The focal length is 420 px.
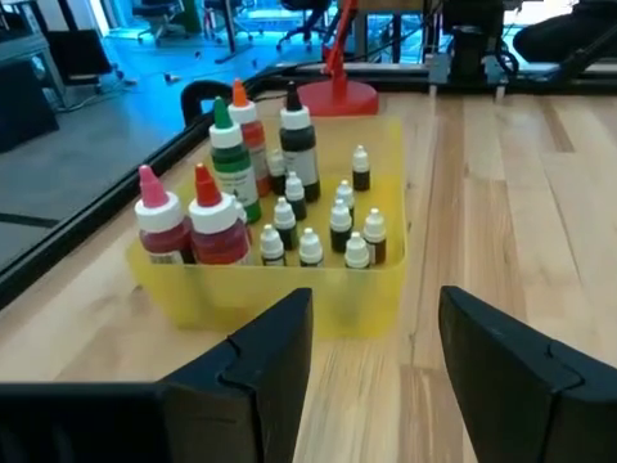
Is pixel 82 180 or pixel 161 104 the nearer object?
pixel 82 180

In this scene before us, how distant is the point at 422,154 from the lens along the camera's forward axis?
50.2 cm

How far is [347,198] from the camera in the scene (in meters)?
0.36

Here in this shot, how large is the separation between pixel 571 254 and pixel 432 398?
188mm

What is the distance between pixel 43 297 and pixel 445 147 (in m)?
0.45

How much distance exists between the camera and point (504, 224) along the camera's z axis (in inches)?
14.63

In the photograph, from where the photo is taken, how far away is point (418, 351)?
0.880ft

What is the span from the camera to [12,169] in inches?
104.61

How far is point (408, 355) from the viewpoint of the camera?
266mm

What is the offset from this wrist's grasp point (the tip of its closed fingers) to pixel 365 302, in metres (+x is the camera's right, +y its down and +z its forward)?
(0.017, 0.024, 0.148)

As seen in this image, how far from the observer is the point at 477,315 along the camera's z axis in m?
0.08

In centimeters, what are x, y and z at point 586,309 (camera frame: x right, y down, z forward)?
(19.9, 5.6, 28.0)

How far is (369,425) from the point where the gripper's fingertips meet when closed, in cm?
15.3

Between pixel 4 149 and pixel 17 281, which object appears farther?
pixel 4 149

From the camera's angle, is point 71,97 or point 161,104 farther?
point 71,97

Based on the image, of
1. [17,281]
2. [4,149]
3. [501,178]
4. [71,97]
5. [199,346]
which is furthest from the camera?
[71,97]

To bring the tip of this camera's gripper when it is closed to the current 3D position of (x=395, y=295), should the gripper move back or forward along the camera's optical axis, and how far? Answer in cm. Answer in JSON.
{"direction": "forward", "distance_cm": 14.4}

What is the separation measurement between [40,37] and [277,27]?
2040 mm

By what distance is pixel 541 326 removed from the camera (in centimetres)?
27.3

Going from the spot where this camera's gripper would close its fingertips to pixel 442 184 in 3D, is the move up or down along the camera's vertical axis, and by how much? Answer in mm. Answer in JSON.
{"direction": "up", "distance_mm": 71}

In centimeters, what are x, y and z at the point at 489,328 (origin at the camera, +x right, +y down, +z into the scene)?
(3.4, 1.8, 7.6)

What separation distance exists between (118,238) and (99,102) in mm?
3786

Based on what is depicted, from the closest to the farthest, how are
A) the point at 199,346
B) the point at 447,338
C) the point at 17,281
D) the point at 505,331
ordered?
the point at 505,331 → the point at 447,338 → the point at 199,346 → the point at 17,281

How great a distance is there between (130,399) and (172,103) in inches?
145.80

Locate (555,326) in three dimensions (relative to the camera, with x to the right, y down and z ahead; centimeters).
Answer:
(17.0, 6.5, 27.2)

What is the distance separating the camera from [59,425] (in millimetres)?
37

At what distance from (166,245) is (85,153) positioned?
9.371 ft
